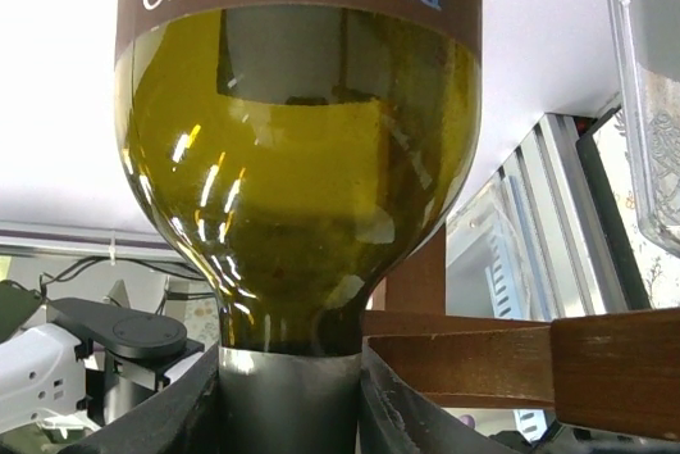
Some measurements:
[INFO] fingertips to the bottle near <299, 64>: 3 in
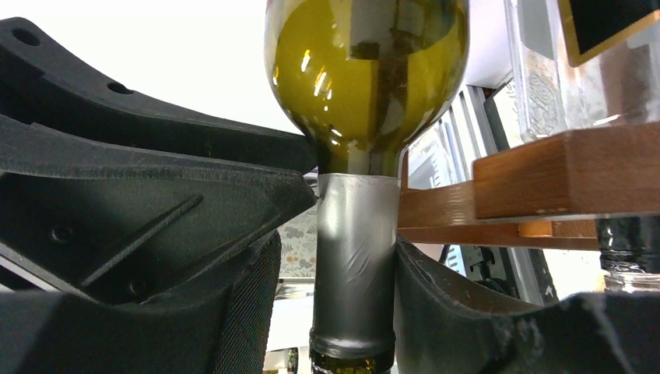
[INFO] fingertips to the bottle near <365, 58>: 3 in
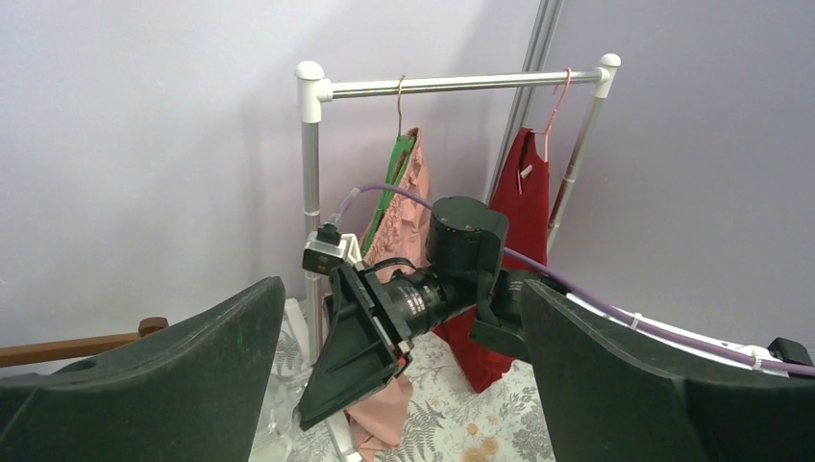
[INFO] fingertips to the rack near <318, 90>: 14 in
